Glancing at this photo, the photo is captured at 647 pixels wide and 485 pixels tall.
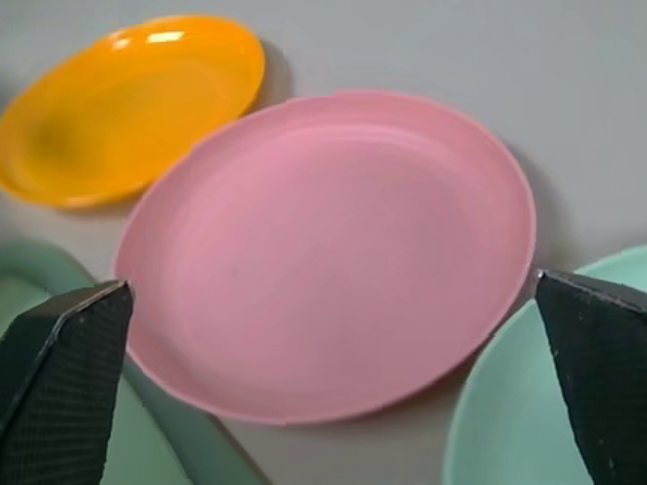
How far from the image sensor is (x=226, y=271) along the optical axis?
28.0cm

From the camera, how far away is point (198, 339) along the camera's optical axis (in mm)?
255

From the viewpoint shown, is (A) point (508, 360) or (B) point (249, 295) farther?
(B) point (249, 295)

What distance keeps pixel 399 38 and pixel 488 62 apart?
65mm

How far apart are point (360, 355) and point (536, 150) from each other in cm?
13.8

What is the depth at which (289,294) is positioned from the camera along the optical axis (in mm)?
265

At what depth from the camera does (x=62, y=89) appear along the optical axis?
0.43 meters

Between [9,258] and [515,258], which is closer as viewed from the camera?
[515,258]

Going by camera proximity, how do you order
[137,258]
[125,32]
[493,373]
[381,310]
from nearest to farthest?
[493,373] < [381,310] < [137,258] < [125,32]

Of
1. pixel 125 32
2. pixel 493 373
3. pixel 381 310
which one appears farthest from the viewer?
pixel 125 32

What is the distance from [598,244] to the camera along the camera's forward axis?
0.814ft

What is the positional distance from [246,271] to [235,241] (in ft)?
0.07

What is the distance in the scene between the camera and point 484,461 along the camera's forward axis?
0.19 m

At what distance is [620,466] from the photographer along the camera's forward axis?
80 millimetres

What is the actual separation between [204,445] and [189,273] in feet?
0.30

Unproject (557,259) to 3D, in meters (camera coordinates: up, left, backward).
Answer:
(-0.007, -0.095, -0.247)

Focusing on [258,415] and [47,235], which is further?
[47,235]

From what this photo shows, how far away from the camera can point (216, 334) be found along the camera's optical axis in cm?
25.6

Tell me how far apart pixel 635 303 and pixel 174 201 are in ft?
0.86

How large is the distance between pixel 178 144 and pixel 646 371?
1.041 ft

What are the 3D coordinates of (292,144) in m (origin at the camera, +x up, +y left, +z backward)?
(0.054, 0.017, -0.326)

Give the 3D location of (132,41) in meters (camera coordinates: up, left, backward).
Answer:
(0.153, 0.145, -0.443)

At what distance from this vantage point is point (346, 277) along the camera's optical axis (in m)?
0.26
